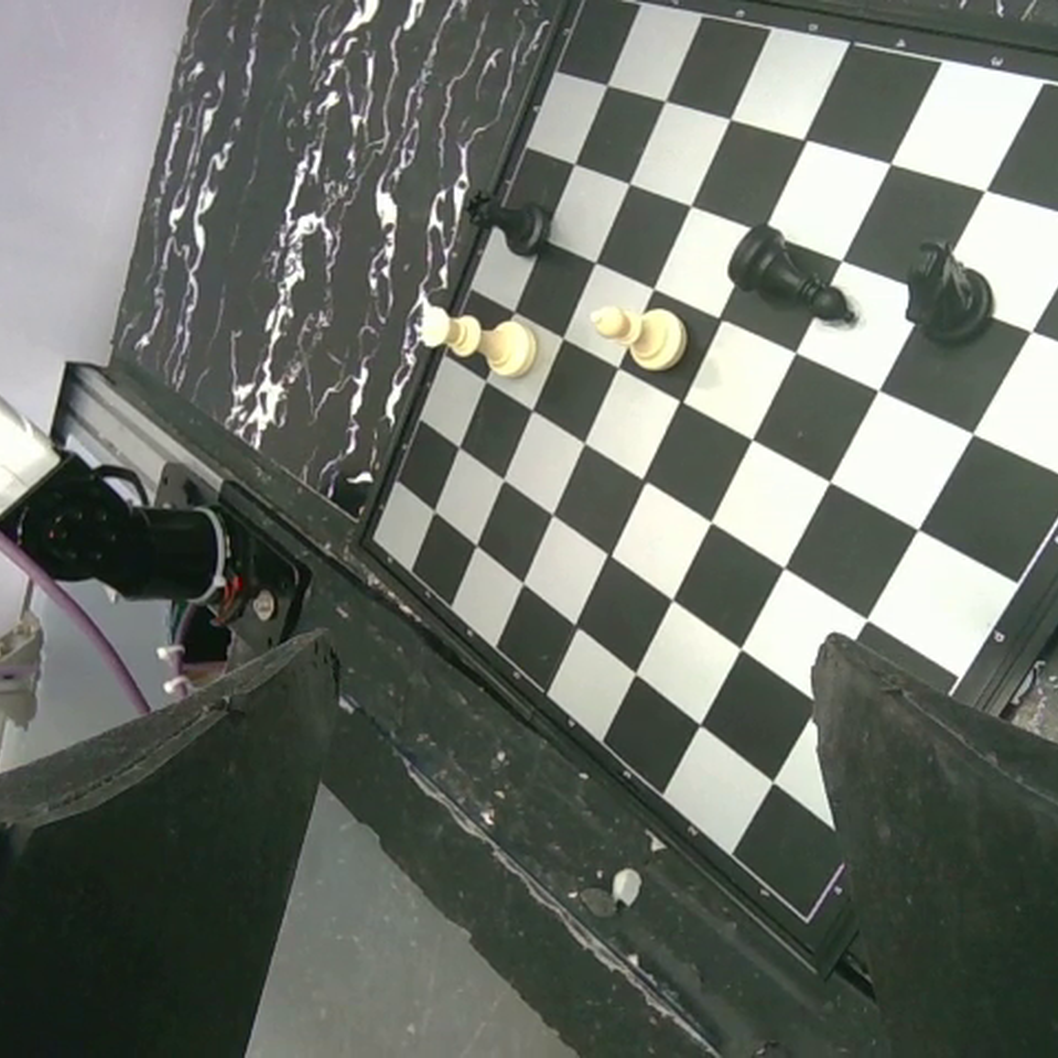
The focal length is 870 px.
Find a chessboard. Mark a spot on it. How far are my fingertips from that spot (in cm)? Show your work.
Where the fingertips would meet: at (569, 653), depth ≈ 14.9 cm
Chessboard: at (649, 541), depth ≈ 35.7 cm
Ahead = object depth - fingertip depth = 35.7 - 14.9 = 20.8 cm
Right of the fingertips ≈ 3.0 cm
Down from the fingertips ≈ -1.8 cm
Straight-line distance = sqrt(ahead^2 + right^2 + down^2) = sqrt(20.8^2 + 3.0^2 + (-1.8)^2) = 21.1 cm
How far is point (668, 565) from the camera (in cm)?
35.0
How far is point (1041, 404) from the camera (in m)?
0.27
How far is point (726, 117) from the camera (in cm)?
34.1
